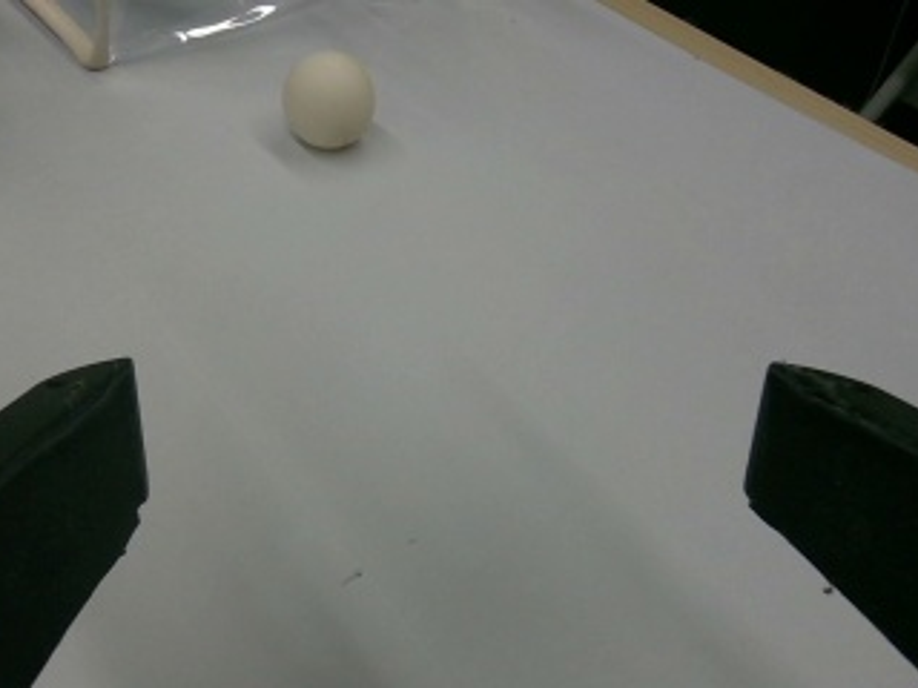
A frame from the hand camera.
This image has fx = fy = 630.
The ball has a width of 3.9 centimeters.
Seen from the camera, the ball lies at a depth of 25.4 centimeters.
